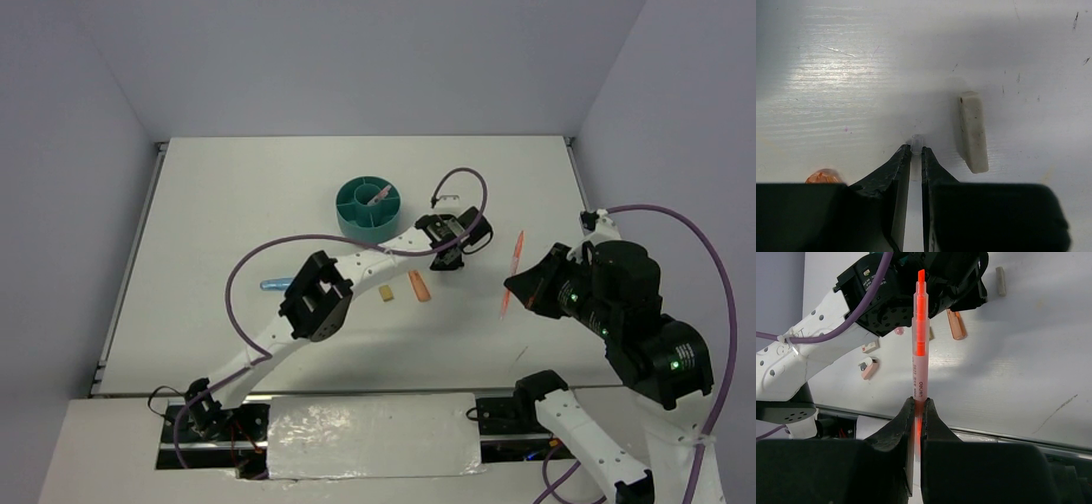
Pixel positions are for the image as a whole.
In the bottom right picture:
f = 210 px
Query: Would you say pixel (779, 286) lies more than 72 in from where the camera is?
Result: nope
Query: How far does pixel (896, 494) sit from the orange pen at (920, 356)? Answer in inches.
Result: ~3 in
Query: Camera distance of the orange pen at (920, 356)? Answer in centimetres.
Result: ~12 cm
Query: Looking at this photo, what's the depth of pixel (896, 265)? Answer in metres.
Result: ~0.23 m
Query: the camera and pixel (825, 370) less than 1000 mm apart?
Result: yep
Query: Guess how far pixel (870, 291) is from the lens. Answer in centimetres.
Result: ~20 cm
